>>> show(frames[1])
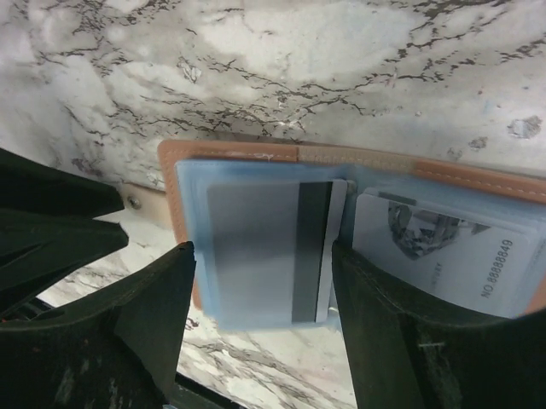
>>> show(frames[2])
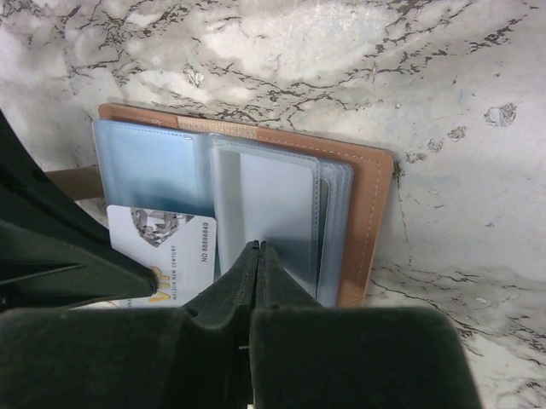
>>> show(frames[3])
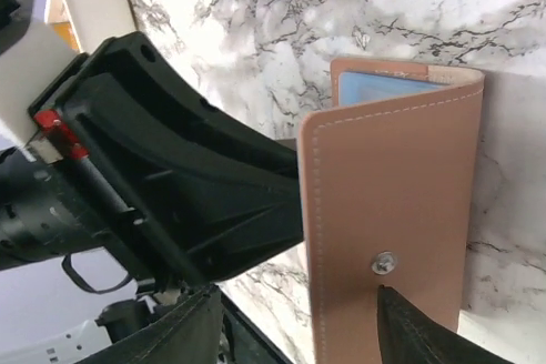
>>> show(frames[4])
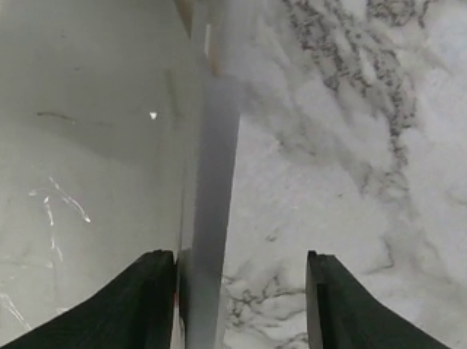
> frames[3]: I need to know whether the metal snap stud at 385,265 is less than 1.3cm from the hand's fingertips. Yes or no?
no
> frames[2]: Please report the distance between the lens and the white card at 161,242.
17.1cm
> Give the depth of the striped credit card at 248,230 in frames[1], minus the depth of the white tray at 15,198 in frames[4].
-2.8cm
